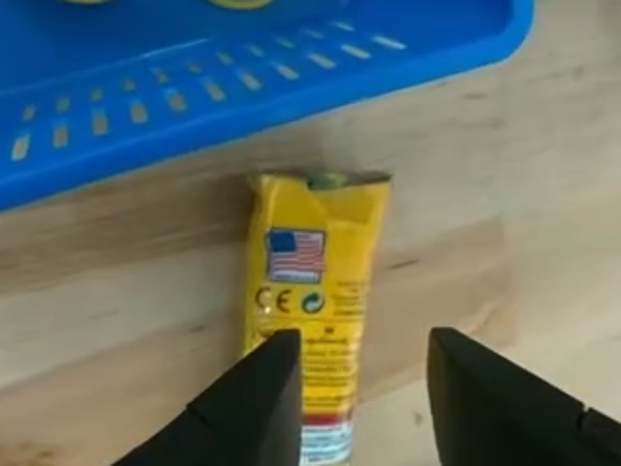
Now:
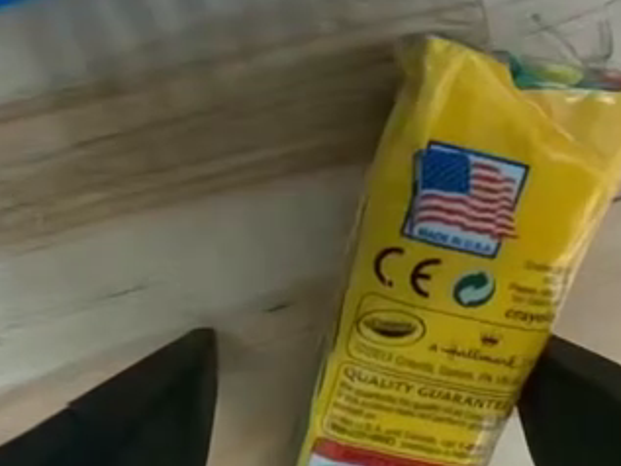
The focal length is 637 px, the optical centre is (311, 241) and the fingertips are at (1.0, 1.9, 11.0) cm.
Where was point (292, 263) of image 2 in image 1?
[201, 301]
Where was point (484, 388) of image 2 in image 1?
[334, 360]
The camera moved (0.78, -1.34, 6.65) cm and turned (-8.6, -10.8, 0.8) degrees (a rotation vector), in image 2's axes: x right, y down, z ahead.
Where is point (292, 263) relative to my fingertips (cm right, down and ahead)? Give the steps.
Match in image 1: (201, 301)
Lens distortion: small
With the camera's turn undone = (201, 301) rotated by (8.6, 10.8, -0.8) degrees = (323, 205)
Shift in y = 205 - 263 = -58 px
Pixels from centre = 205 - 241 = -36 px
Depth = (focal length * move down - pixels from centre * move ahead) / shift = (637 * (-1.34) - (-36) * 6.65) / (-58) = (-853.58 - (-239.4)) / (-58) = -614.18 / (-58) = 10.6 cm
Right of the camera = (x - centre x) * depth / focal length = (292 - 311) * 10.6 / 637 = -0.3 cm
Down from the camera = (y - centre y) * depth / focal length = (263 - 241) * 10.6 / 637 = 0.4 cm
Offset = (right, down, depth) - fingertips = (-0.3, 0.4, 10.6) - (1.0, 1.9, 11.0) = (-1.3, -1.5, -0.4) cm
Between the fingers? maybe
